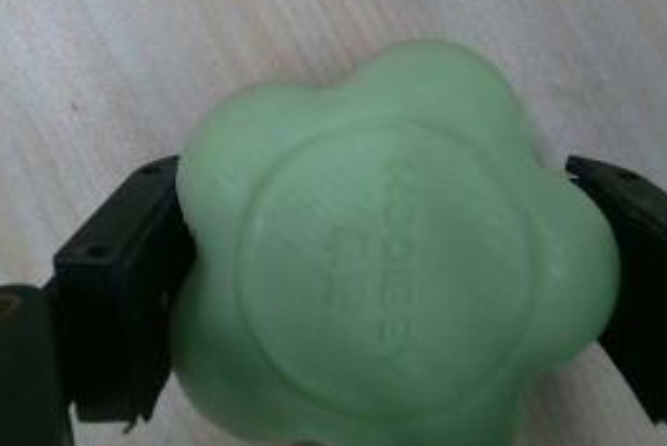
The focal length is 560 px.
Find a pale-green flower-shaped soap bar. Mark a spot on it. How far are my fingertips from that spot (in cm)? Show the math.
Where the fingertips would meet: pixel (368, 179), depth ≈ 11.2 cm
Pale-green flower-shaped soap bar: pixel (403, 281), depth ≈ 6.4 cm
Ahead = object depth - fingertip depth = 6.4 - 11.2 = -4.8 cm
Right of the fingertips ≈ 0.0 cm
Down from the fingertips ≈ 0.9 cm
Distance = sqrt(ahead^2 + right^2 + down^2) = sqrt((-4.8)^2 + 0.0^2 + 0.9^2) = 4.9 cm
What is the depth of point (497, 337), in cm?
6.4
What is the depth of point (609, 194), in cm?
8.0
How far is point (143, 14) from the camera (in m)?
0.107
